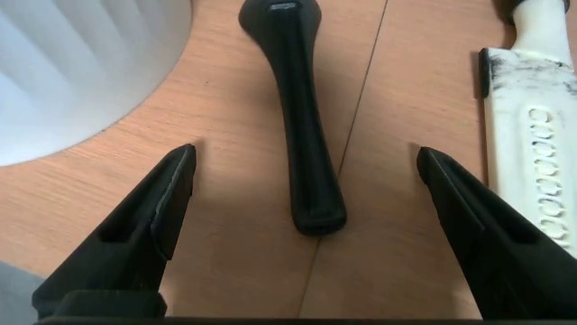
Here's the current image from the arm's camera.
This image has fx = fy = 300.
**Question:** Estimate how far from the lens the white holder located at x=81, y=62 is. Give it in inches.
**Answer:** 5.4 in

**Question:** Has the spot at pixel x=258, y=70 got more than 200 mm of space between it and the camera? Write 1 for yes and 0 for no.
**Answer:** 0

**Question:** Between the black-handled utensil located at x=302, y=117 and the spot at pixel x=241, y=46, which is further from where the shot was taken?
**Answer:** The spot at pixel x=241, y=46

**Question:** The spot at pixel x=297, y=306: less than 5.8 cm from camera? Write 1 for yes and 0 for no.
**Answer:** 0

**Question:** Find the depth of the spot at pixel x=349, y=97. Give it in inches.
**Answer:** 6.1 in

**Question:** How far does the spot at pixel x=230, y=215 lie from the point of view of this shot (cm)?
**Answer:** 12.8 cm

